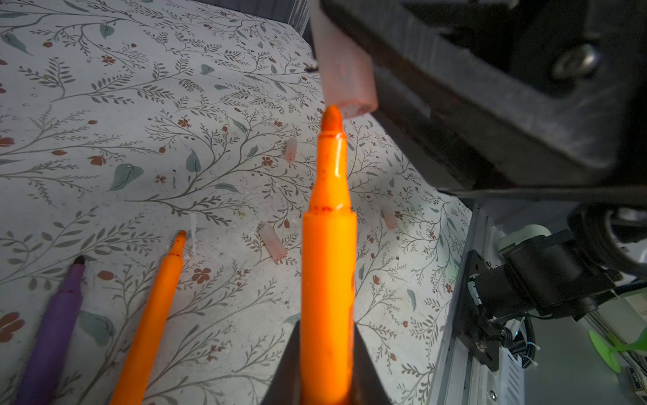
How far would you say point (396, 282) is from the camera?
0.30m

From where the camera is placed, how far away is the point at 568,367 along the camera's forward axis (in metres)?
0.39

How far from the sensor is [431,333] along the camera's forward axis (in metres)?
0.29

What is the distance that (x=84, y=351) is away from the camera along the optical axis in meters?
0.14

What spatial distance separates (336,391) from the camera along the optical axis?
0.06m

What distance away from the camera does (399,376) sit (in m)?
0.23

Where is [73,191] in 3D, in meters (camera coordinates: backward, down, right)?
(-0.184, -0.008, -0.203)

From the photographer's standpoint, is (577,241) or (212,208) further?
(577,241)

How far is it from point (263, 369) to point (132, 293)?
112mm

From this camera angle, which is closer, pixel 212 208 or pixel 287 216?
pixel 212 208

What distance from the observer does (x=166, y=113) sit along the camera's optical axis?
27.1 cm

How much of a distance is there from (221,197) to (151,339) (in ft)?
0.43

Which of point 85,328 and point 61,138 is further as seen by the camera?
point 61,138

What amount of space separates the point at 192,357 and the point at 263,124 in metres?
0.29

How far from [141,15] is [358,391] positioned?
1.697 feet

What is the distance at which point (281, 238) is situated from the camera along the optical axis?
10.08 inches

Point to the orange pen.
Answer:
(327,267)

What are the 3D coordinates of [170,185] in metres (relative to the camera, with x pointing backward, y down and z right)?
(-0.226, -0.016, -0.153)
